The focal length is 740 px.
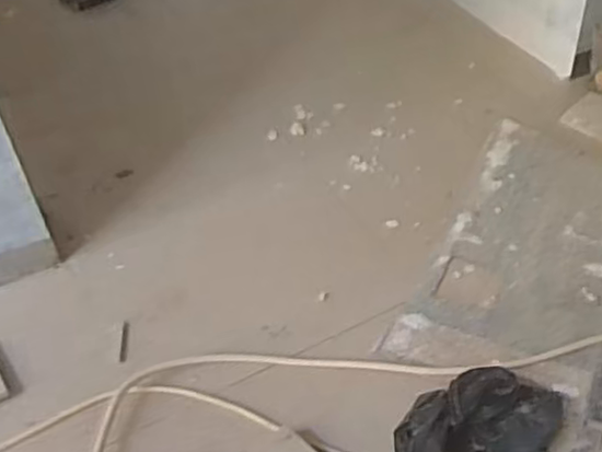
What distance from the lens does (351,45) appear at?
54.11 inches

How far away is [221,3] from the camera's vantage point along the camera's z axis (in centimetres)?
146.4

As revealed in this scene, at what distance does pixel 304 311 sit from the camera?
3.138 ft

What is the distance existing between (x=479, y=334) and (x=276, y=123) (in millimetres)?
516

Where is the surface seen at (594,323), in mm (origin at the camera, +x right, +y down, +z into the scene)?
(374, 125, 896)

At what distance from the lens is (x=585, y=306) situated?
915mm

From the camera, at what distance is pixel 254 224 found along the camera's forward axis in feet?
3.583

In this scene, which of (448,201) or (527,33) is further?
(527,33)

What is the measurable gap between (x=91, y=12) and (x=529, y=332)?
1.031 metres

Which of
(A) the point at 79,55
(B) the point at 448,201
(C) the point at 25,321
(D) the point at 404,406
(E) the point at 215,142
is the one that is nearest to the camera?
(D) the point at 404,406

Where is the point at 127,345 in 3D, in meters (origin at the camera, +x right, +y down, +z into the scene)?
(-0.197, 0.141, 0.934)

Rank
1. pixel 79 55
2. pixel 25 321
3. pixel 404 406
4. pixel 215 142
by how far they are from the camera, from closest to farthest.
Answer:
pixel 404 406, pixel 25 321, pixel 215 142, pixel 79 55

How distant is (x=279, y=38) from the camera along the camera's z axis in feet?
4.523

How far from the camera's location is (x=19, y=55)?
52.98 inches

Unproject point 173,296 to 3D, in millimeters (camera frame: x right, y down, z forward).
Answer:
(-155, 90, 995)

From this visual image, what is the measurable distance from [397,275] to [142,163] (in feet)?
1.461

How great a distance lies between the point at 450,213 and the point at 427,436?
0.394 meters

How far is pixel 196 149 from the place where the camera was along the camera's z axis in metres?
1.212

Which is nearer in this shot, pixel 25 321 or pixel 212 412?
pixel 212 412

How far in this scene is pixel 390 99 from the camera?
4.184ft

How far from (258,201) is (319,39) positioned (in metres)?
0.406

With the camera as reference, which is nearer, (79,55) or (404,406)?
(404,406)

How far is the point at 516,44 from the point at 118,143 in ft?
2.388
